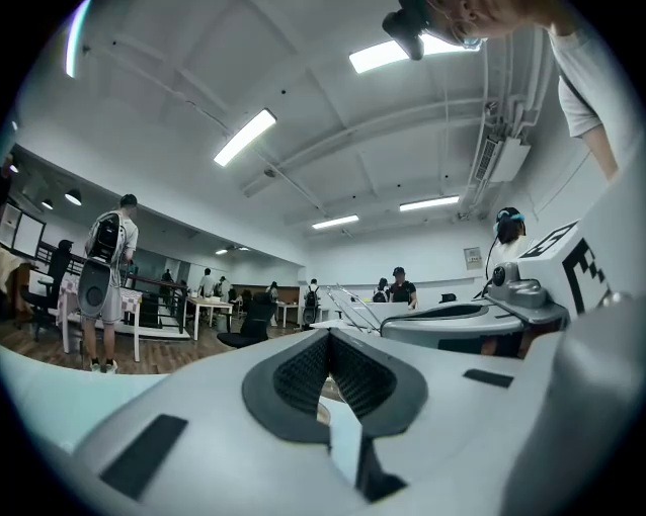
Input: which of the surface at (190, 335) and the surface at (291, 297) does the camera see from farther away
Output: the surface at (291, 297)
Input: how far past the surface at (205, 161) is the surface at (334, 268), depth-wise
Output: 7.6 ft
Input: Which one's nearer, the surface at (253, 165) or the surface at (329, 187)?
Output: the surface at (253, 165)
Input: Quick one: depth of the surface at (378, 154)?
Output: 7.6 ft
Input: Not the pixel distance, the real one: how far is the surface at (205, 161) from the surface at (190, 335)?
Output: 11.9 ft
